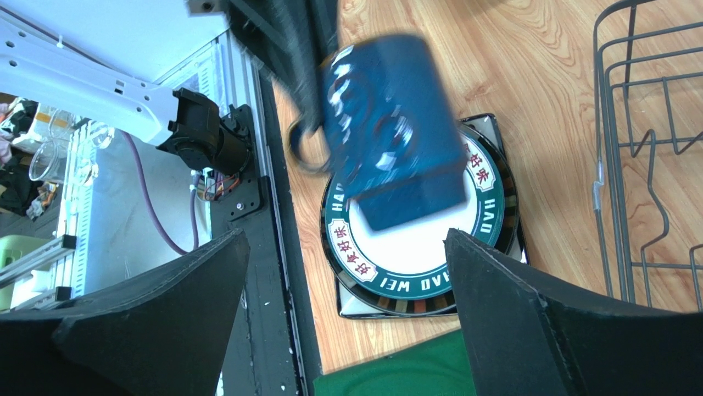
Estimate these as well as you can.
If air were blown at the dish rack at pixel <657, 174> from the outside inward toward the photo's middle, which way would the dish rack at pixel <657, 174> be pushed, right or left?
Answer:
left
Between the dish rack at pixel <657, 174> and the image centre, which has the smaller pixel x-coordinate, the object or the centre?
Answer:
the centre
